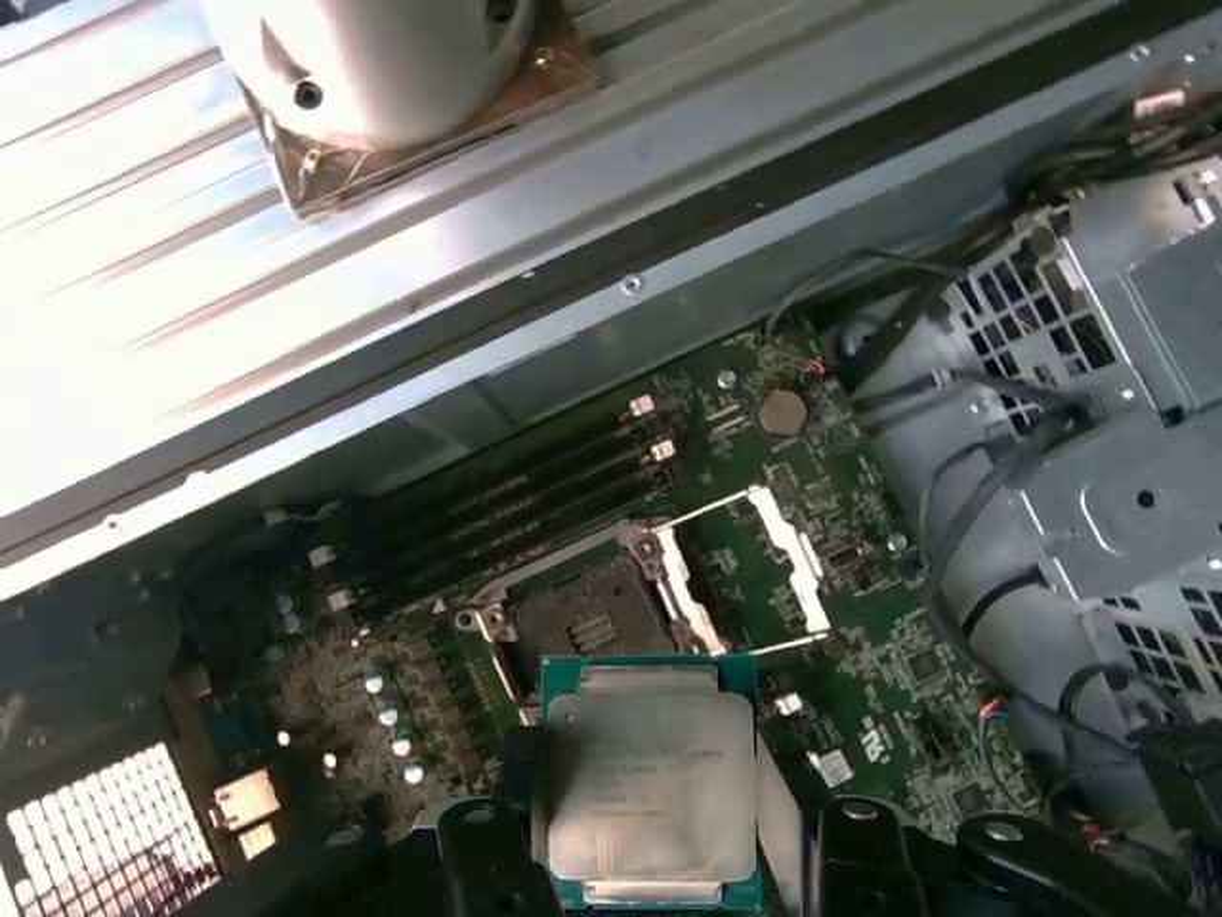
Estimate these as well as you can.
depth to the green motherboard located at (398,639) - 12.8 inches
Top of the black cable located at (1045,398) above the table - 2.8 inches
